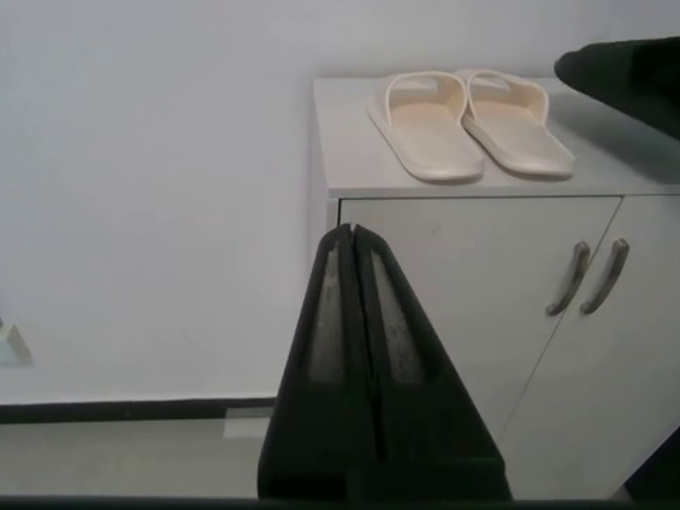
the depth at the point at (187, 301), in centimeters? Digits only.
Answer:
70.0
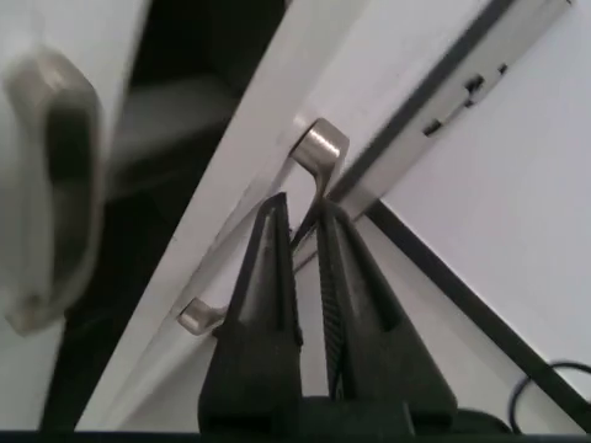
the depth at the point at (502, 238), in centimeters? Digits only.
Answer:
110.1
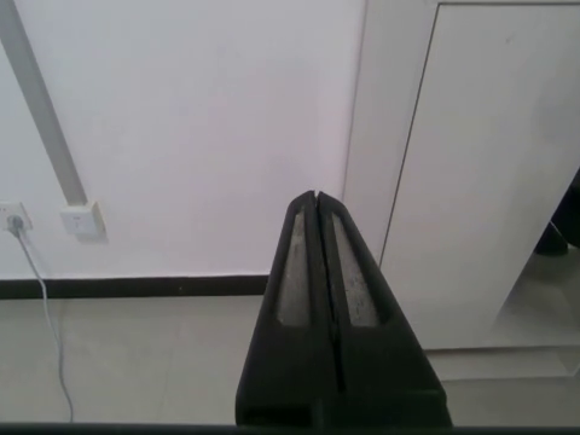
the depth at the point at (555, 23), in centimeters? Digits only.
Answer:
36.3
